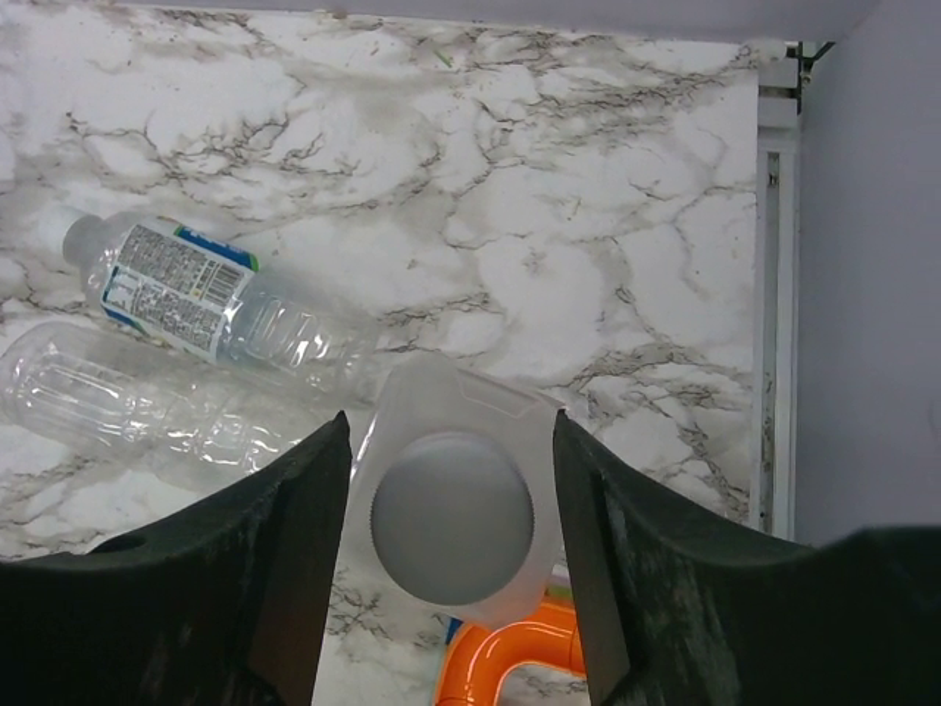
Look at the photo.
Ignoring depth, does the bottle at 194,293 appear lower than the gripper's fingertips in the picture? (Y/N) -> N.
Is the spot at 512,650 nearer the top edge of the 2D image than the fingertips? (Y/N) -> N.
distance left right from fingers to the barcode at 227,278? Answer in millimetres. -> Just about 125 millimetres left.
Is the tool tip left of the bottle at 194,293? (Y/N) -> N
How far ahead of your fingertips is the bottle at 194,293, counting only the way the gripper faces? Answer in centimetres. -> Something like 14.2 centimetres.
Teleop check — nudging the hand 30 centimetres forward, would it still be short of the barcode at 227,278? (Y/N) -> N
